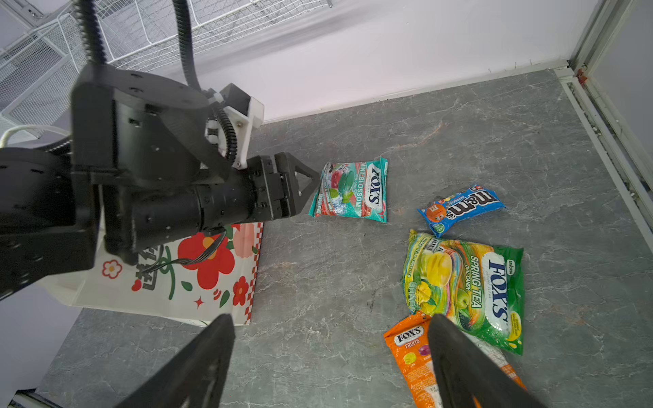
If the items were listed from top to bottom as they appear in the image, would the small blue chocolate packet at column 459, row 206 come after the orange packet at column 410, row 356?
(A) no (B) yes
A
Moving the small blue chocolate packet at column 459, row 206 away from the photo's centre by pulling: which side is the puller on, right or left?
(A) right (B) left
A
